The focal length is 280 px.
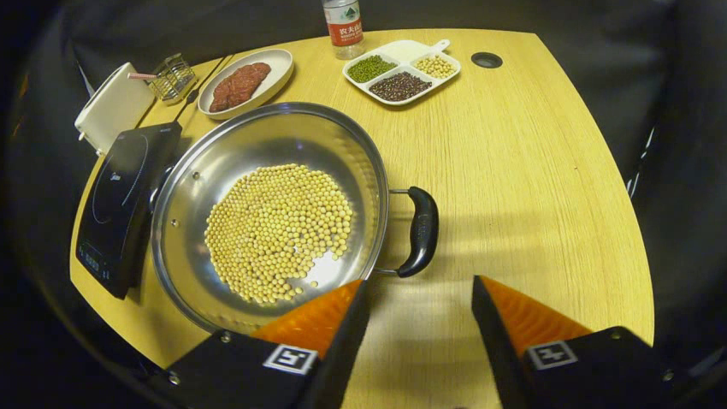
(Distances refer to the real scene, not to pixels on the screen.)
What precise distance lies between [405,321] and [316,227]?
136 mm

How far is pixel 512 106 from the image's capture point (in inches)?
12.01

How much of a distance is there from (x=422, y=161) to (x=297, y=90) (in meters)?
0.279

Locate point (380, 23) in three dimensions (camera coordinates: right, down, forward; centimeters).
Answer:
(1.6, -43.2, 46.6)

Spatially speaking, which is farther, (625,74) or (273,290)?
(625,74)

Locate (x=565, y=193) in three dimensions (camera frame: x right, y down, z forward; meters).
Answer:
(0.211, -0.006, 0.232)

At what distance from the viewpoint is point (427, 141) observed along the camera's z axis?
30.7cm

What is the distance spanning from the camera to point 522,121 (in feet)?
0.950

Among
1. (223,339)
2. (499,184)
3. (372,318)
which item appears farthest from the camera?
(499,184)

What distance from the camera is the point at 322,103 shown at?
39.1 cm

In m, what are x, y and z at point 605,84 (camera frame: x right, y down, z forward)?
(0.543, -0.298, 0.381)

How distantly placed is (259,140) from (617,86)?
2.405 feet

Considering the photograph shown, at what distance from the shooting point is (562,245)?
0.210 metres

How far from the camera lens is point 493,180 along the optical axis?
26.2 centimetres

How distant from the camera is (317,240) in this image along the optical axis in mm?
272

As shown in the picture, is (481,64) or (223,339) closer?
(223,339)

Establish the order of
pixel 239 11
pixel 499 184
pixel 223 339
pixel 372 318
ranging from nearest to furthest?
pixel 223 339 → pixel 372 318 → pixel 499 184 → pixel 239 11

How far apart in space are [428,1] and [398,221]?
1.628 ft

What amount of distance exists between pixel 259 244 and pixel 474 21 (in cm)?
59.2

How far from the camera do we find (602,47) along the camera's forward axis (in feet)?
1.054

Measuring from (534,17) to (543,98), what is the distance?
282mm

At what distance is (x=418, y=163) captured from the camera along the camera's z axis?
0.966ft

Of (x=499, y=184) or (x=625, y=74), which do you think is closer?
(x=499, y=184)
